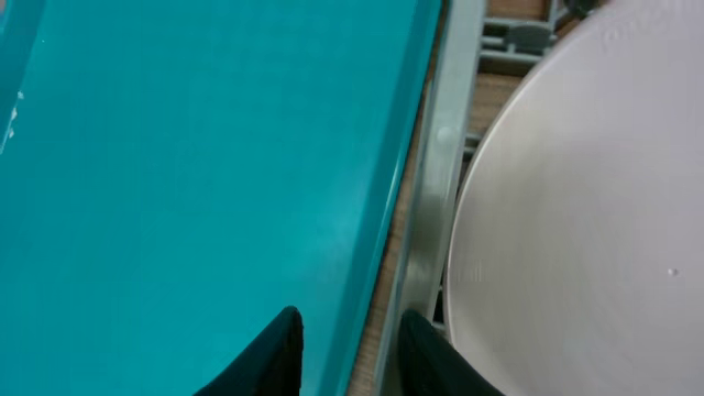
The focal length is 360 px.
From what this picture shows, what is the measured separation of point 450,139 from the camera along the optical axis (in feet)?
0.338

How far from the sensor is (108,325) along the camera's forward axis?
22.8 centimetres

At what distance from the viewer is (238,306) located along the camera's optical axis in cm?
21.2

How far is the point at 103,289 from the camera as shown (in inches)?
9.12

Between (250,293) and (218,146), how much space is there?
9.4cm

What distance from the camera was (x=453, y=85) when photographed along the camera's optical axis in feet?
0.342

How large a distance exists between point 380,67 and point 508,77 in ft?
0.240

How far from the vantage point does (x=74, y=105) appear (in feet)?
0.835

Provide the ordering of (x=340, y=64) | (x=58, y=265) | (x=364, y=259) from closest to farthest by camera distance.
(x=364, y=259), (x=340, y=64), (x=58, y=265)

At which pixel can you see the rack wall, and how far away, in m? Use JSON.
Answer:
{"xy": [435, 198], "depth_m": 0.103}

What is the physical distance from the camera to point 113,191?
0.239 meters

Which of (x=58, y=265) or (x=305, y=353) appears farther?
(x=58, y=265)

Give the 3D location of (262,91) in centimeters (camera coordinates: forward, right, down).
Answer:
(22.8, -5.5, -6.7)

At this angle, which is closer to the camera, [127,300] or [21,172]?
[127,300]

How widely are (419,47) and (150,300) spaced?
228 mm

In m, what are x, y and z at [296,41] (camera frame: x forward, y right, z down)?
(0.228, -0.034, -0.100)

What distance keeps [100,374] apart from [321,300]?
0.154 metres

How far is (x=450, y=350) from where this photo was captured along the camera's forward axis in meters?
0.069
